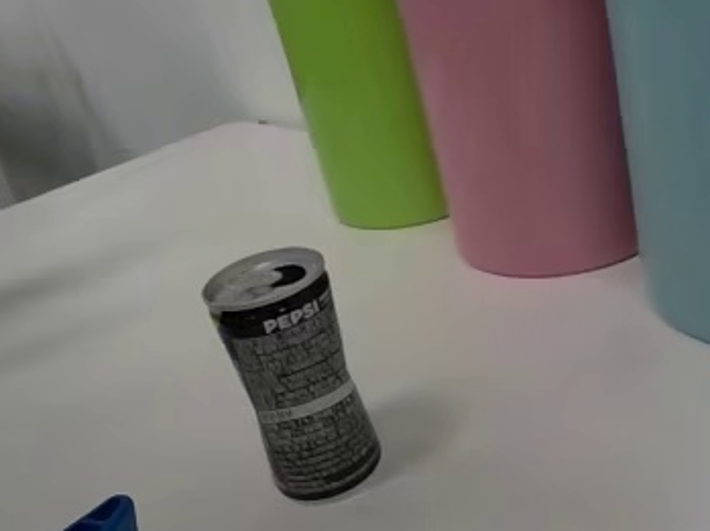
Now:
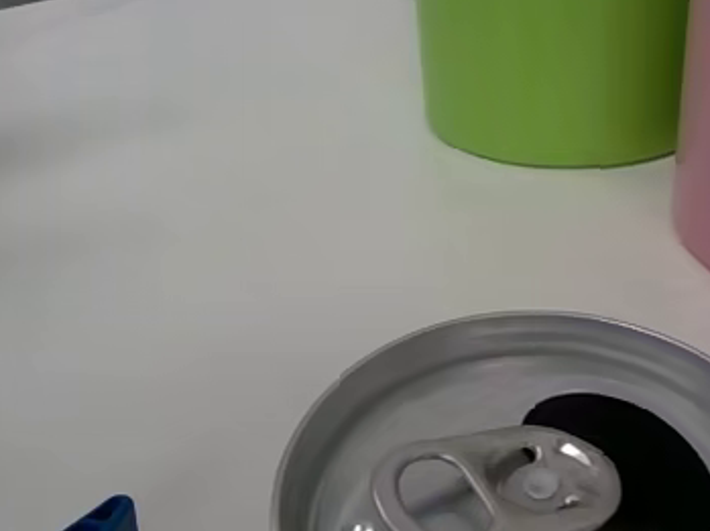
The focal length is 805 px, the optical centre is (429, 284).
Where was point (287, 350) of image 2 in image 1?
hidden
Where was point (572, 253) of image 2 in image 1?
[401, 269]
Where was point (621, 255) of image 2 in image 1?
[426, 266]
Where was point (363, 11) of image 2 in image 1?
[304, 150]
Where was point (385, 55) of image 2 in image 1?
[315, 178]
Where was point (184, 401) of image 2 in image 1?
[198, 362]
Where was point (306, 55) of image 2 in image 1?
[264, 186]
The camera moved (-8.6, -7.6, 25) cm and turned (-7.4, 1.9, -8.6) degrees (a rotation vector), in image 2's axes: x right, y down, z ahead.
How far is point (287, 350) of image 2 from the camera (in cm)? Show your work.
Match in image 1: hidden, so can't triangulate
Depth: about 26.8 cm
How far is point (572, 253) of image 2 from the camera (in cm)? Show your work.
Match in image 1: (401, 269)
Lens distortion: small
Corrected for the turn = (401, 269) rotated by (7.4, -1.9, 8.6) degrees = (384, 158)
Disparity in x = 384 - 572 = -188 px
Pixels from centre = 384 - 429 = -45 px
Depth = (focal length * move right - pixels from centre * move ahead) / disparity = (805 * (-8.6) - (-45) * 25) / (-188) = (-6923 - (-1125)) / (-188) = -5798 / (-188) = 30.8 cm
